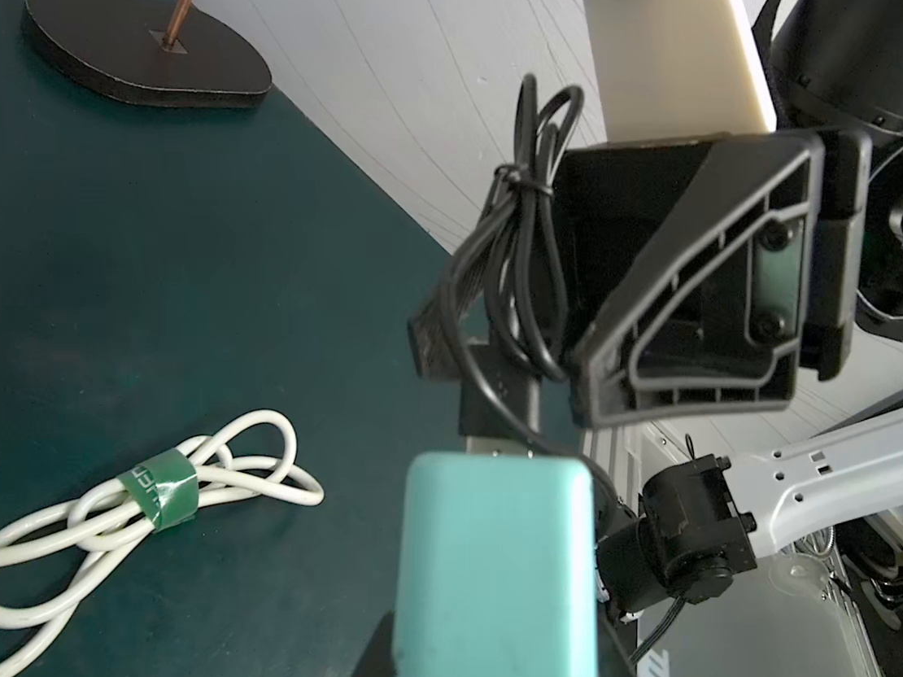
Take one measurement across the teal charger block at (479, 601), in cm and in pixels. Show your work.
Actual size ~ 2.7 cm
Edge pixels: (397, 597), (595, 607)
Size in pixels = sqrt((595 - 397)**2 + (607 - 597)**2) = 198 px
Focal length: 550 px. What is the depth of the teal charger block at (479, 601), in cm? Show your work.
Depth = focal length * actual size / size in pixels = 550 * 2.7 / 198 = 7.5 cm
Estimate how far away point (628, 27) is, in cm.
15.4
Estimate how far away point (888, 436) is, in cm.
40.6
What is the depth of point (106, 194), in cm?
38.8
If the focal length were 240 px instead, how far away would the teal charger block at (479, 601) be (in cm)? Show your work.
Depth = focal length * actual size / size in pixels = 240 * 2.7 / 198 = 3.3 cm
